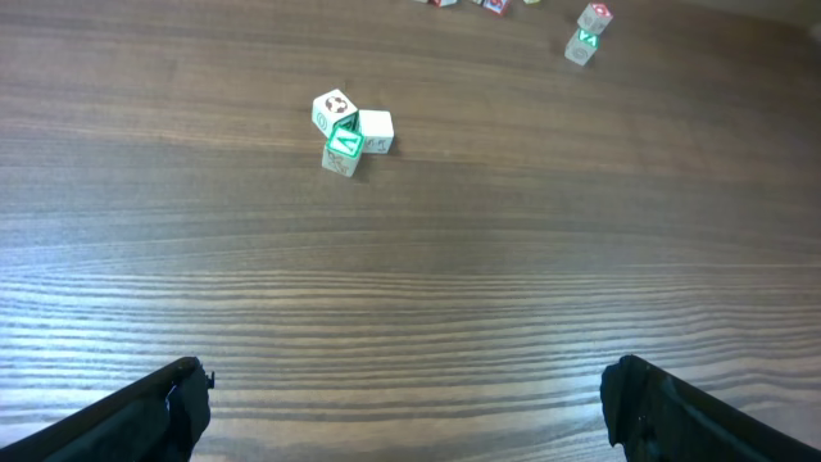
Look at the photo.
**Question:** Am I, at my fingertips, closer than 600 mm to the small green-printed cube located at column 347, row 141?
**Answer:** yep

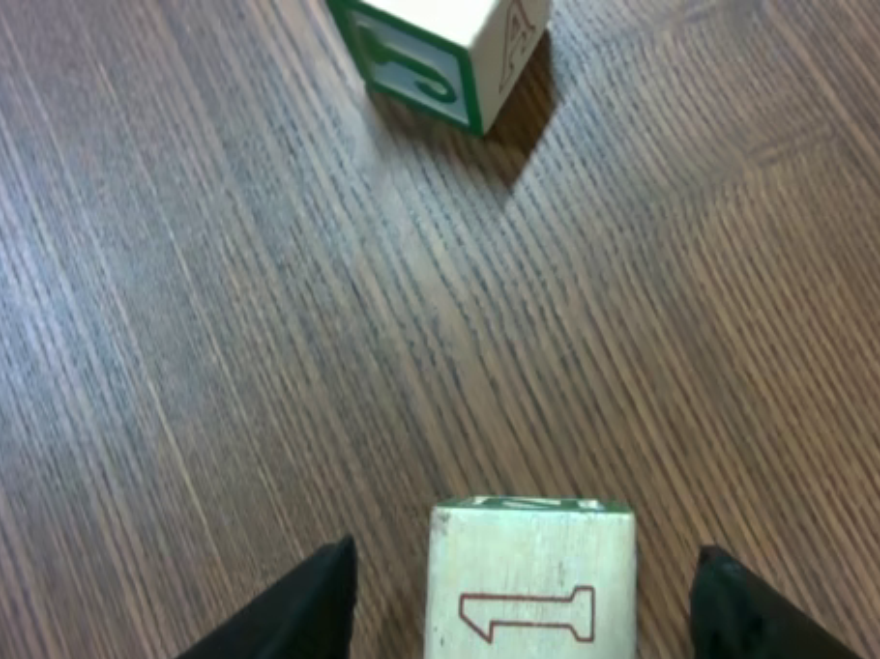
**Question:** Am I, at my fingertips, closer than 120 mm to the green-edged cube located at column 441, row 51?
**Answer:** yep

